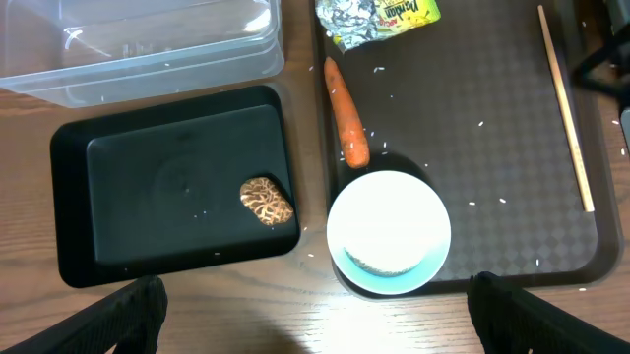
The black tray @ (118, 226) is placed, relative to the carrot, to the left in this shot.
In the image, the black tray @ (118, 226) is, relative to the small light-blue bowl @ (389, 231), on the left.
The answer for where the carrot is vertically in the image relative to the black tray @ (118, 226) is up.
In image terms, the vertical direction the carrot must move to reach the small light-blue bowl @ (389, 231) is down.
